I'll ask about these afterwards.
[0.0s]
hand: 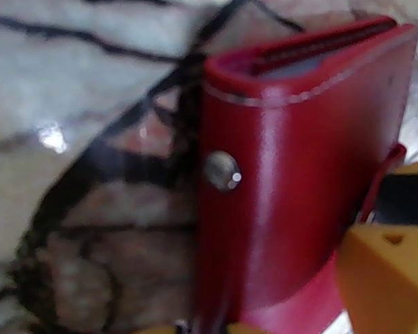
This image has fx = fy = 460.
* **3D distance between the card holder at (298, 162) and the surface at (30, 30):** 45 mm
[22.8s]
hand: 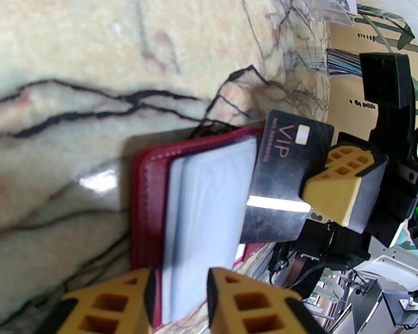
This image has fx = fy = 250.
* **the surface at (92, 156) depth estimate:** 62 mm
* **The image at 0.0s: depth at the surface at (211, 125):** 69 mm
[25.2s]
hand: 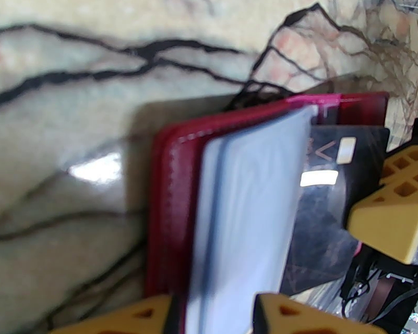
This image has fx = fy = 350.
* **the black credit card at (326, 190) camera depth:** 138 mm
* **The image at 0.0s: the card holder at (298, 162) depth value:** 73 mm
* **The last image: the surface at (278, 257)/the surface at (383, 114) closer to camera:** the surface at (278, 257)
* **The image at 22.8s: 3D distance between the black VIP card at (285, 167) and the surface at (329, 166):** 40 mm
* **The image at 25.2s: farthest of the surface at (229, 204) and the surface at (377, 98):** the surface at (377, 98)
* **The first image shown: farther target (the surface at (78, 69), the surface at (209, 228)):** the surface at (209, 228)
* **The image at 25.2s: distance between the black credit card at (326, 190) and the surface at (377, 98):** 68 mm
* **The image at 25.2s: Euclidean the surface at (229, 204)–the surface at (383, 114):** 131 mm
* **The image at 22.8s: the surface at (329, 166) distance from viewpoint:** 151 mm
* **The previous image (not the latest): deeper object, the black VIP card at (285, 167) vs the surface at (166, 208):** the black VIP card at (285, 167)
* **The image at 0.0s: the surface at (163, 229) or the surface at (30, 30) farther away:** the surface at (163, 229)
